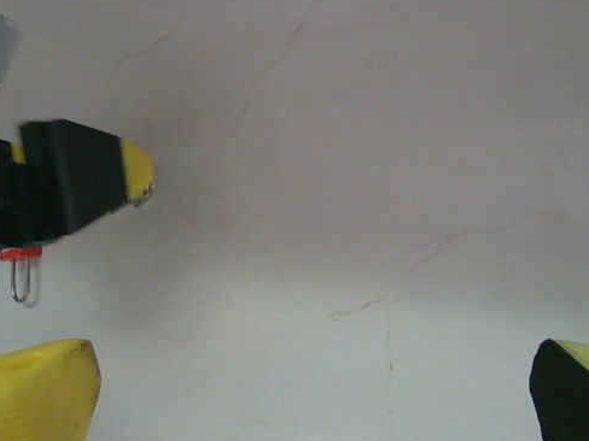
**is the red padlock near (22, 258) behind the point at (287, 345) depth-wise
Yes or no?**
Yes.

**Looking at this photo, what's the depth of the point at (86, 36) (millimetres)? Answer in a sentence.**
The distance between the lens and the point at (86, 36) is 440 mm.

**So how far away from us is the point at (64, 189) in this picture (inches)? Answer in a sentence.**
Measured from the camera, the point at (64, 189) is 9.5 in away.

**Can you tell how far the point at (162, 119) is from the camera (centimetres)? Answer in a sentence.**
Looking through the camera, the point at (162, 119) is about 37.0 cm away.

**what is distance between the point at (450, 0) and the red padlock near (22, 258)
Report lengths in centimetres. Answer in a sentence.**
A string stretched from the point at (450, 0) to the red padlock near (22, 258) would measure 43.3 cm.

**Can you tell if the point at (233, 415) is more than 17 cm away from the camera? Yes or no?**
Yes.

